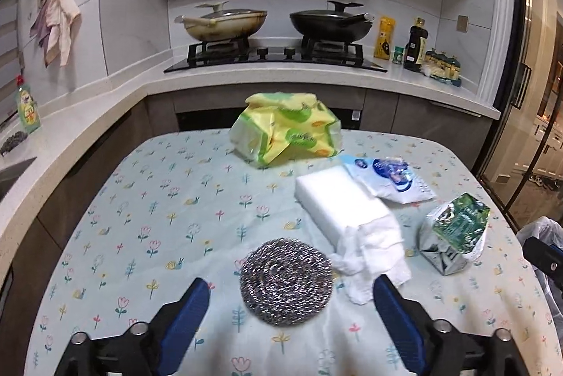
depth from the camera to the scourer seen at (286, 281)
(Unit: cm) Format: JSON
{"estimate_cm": 18.0}
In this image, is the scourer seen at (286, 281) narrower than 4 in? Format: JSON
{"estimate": true}
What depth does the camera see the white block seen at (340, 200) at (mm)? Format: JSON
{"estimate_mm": 249}
